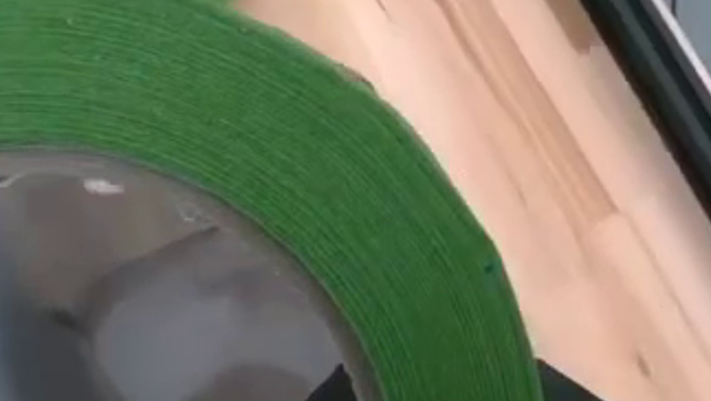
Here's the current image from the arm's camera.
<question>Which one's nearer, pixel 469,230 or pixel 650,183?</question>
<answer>pixel 469,230</answer>
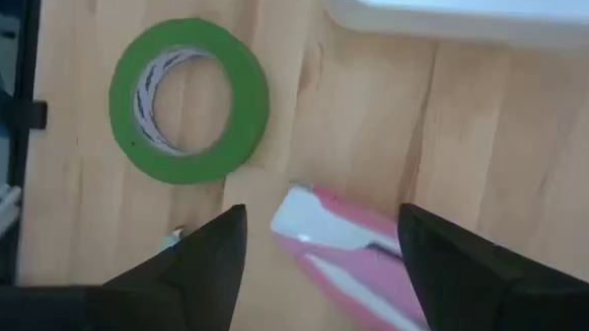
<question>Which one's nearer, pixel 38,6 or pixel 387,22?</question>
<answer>pixel 387,22</answer>
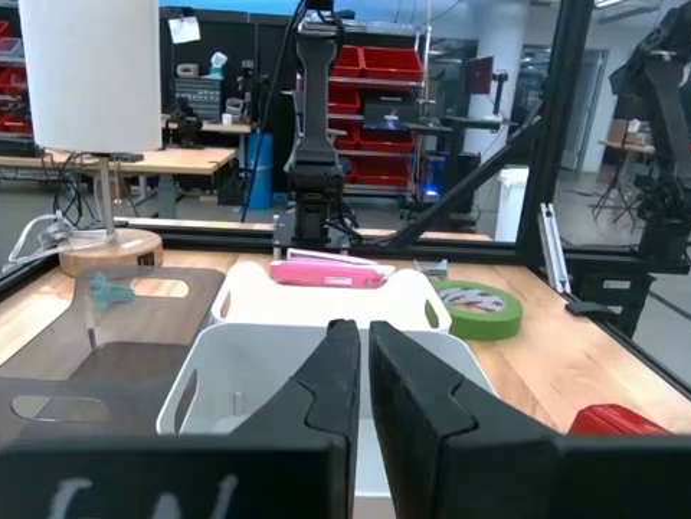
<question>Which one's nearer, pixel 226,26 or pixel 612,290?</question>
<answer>pixel 612,290</answer>
